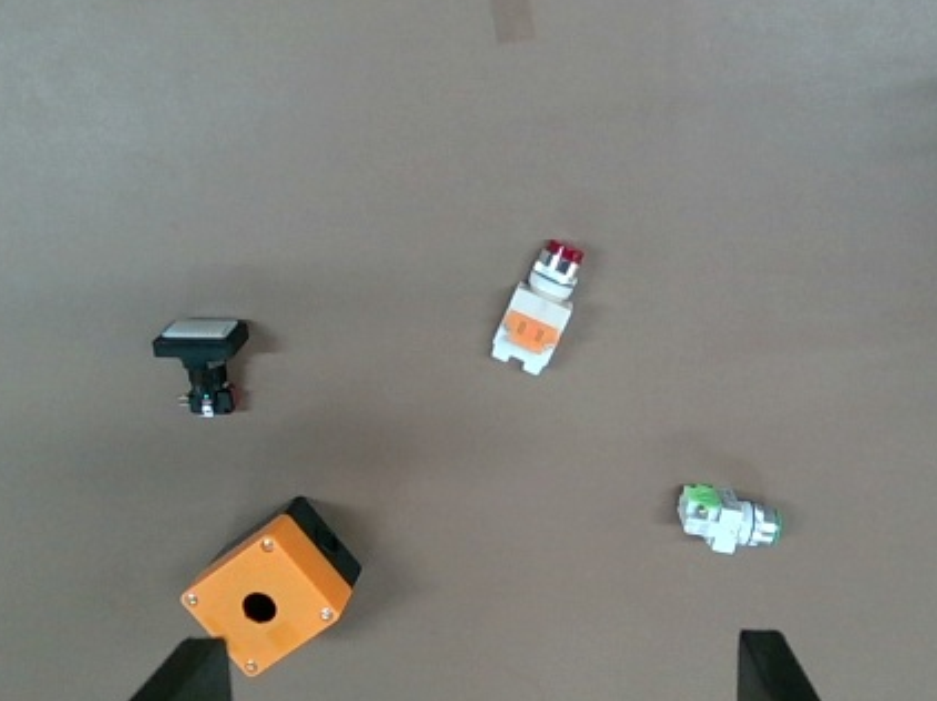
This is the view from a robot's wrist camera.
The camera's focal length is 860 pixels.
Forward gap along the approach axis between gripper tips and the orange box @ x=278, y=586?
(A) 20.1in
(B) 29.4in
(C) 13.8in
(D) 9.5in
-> (C) 13.8in
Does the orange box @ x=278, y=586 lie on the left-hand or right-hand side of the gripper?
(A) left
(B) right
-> (A) left
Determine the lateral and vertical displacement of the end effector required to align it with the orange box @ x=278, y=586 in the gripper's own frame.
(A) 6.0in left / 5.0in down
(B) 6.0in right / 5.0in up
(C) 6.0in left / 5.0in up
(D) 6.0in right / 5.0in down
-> (A) 6.0in left / 5.0in down
